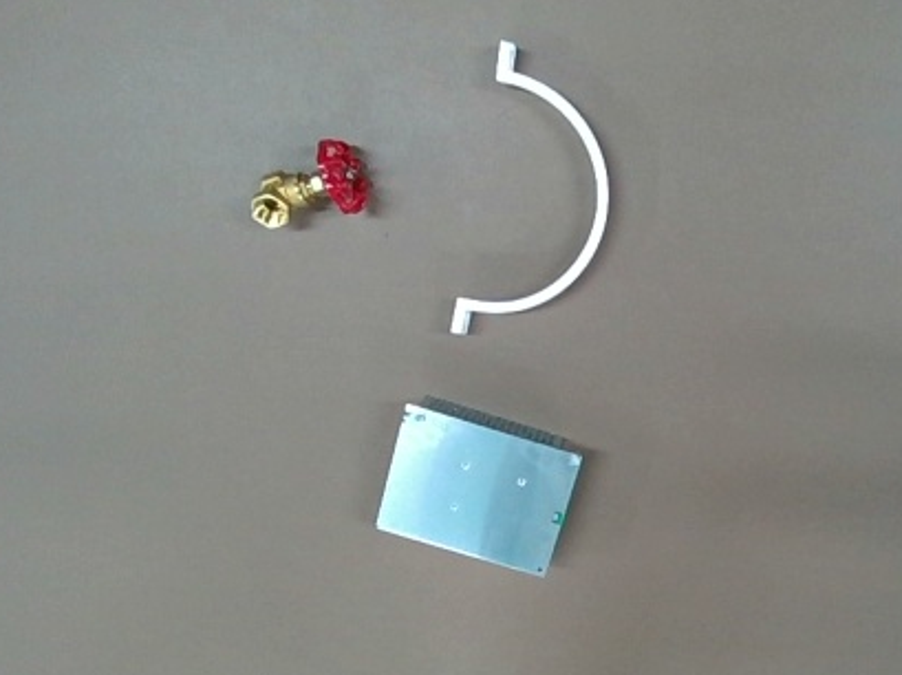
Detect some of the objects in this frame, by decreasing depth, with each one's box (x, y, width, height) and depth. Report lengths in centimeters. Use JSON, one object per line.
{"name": "silver metal box", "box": [377, 399, 205, 177], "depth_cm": 61.3}
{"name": "white curved handle", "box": [450, 40, 159, 295], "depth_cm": 60.0}
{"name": "brass valve", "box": [251, 170, 80, 59], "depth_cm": 57.8}

